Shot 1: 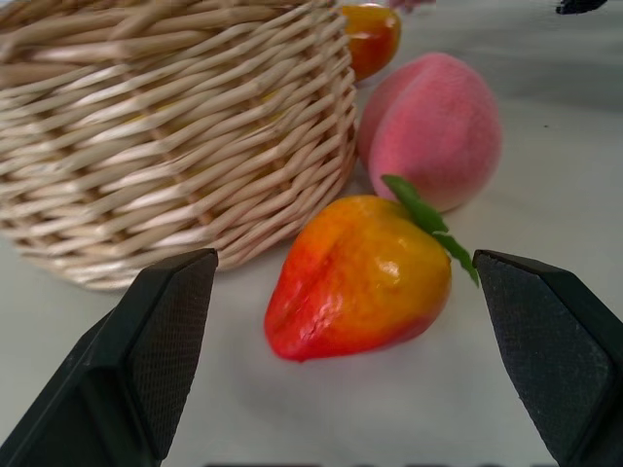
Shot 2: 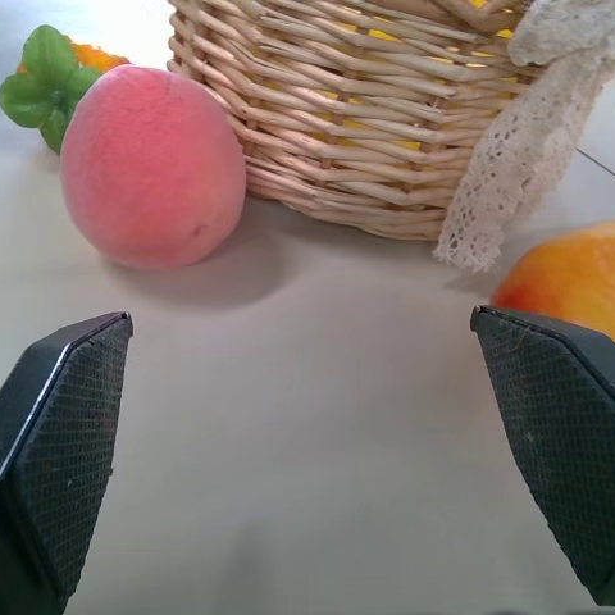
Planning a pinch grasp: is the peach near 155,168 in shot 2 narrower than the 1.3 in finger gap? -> no
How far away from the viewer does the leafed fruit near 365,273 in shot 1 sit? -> It's roughly 5.0 in from the lens.
